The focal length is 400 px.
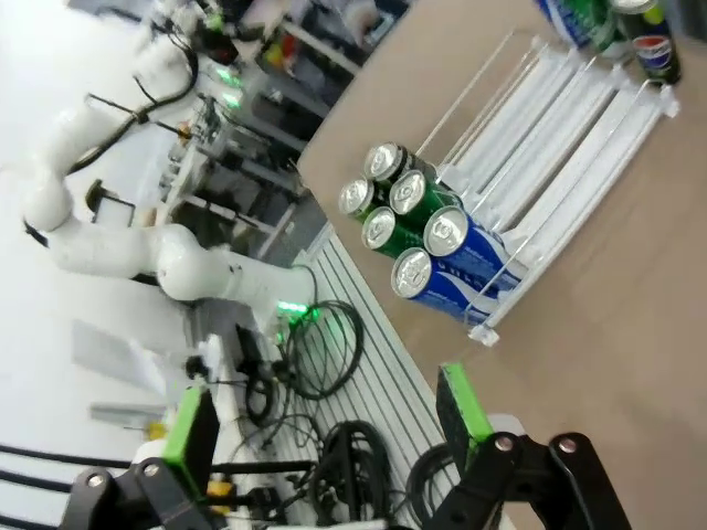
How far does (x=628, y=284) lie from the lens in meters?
0.350

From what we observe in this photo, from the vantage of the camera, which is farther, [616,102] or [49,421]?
[49,421]

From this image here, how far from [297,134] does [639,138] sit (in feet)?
8.515

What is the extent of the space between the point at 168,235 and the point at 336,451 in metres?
0.565

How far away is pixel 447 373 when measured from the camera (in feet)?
0.423

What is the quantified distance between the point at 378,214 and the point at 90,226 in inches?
24.34

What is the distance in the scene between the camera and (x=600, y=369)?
13.82 inches

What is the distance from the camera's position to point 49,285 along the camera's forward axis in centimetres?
241.6

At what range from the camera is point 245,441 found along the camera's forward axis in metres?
0.964

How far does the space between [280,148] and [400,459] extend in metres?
2.492

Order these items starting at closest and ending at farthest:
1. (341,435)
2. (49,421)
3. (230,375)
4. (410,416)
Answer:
(410,416) → (341,435) → (230,375) → (49,421)

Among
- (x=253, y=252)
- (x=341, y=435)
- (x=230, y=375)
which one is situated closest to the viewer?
(x=341, y=435)

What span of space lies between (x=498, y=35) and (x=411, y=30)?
0.275 meters

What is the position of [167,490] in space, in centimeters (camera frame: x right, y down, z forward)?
(-4.6, 5.3, 8.1)

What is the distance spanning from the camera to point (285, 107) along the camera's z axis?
2635 mm

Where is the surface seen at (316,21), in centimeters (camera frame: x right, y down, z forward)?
(-37.4, -252.1, 347.3)

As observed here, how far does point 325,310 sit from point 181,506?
871 millimetres

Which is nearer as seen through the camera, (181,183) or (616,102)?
(616,102)

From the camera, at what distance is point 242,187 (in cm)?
292.9

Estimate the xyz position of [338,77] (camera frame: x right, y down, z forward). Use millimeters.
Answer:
(-124, -1591, 3010)

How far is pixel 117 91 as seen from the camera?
3.009m

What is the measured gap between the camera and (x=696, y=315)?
0.935 feet

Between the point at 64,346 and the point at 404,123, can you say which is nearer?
the point at 404,123
